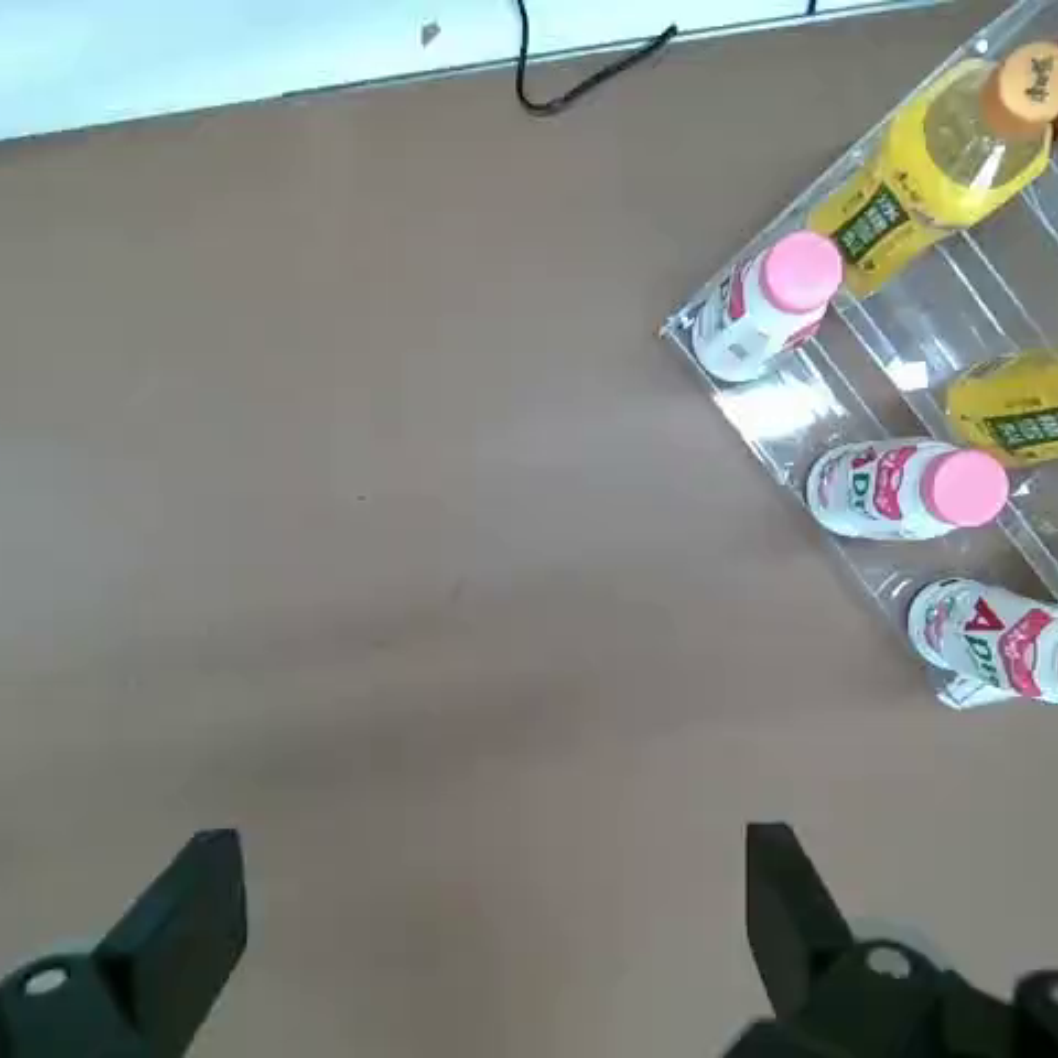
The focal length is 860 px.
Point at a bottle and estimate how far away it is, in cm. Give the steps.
Location: (966, 144)
Edges: (908, 101), (988, 213)
Apparent span = √((988 - 908)² + (213 - 101)²) = 138 px
True span ≈ 5.9 cm
Depth = focal length × true span / apparent span = 860 × 5.9 / 138 = 36.8 cm
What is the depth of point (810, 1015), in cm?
8.7
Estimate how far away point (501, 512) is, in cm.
63.6
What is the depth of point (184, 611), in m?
0.65
